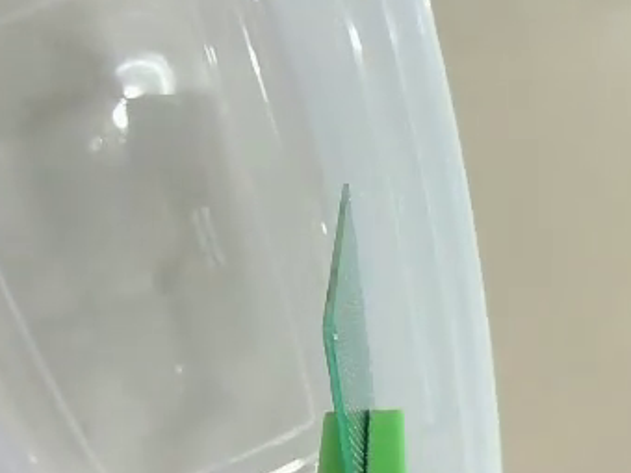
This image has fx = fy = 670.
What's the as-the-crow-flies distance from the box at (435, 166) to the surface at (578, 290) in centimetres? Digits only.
21.4
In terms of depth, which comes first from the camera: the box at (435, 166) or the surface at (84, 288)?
box at (435, 166)
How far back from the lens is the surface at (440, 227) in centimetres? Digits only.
23.3
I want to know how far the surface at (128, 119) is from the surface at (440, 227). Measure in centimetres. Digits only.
13.5
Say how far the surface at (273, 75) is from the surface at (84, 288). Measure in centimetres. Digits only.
12.5
